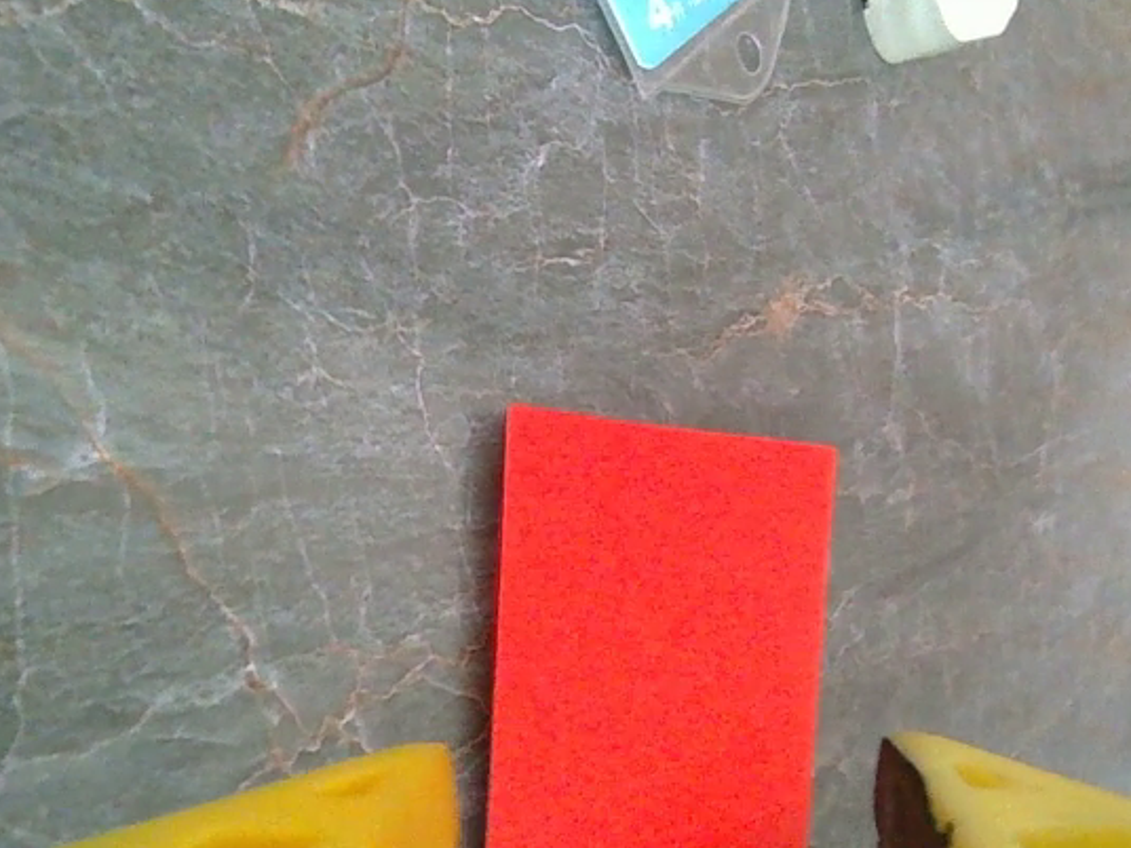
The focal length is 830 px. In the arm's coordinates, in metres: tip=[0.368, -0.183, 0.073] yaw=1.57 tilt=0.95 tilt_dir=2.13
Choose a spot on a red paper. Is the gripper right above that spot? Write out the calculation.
Red paper: pixel (665, 560)
Going straight down, the gripper lands at: (384, 692)
Gap right in the picture ≈ 0.059 m
Gap up in the picture ≈ 0.016 m
Picture right, in the arm's axes = (cos(yaw), sin(yaw)) = (cos(1.57), sin(1.57)) = (0.001, 1.000)
Picture up, in the arm's axes = (-sin(yaw), cos(yaw)) = (-1.000, 0.001)
Move = gap right × picture right + gap up × picture up = 0.059 × (0.001, 1.000) + 0.016 × (-1.000, 0.001) = (-0.016, 0.059) m
Goal = tip + move = (0.368, -0.183) + (-0.016, 0.059) = (0.352, -0.124) m
Distance to move = √((-0.016)² + 0.059²) = 0.061 m
Lined up (within 0.02 m)? 0.061 ≥ 0.02, so no
